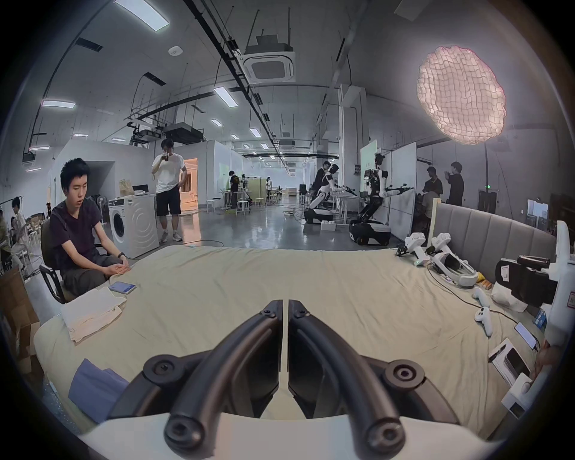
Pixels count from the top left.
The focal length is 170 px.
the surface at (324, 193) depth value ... 3.9 meters.
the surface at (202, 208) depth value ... 6.4 meters.
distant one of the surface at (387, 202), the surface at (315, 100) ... The surface at (315, 100).
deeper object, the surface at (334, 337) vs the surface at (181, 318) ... The surface at (181, 318).
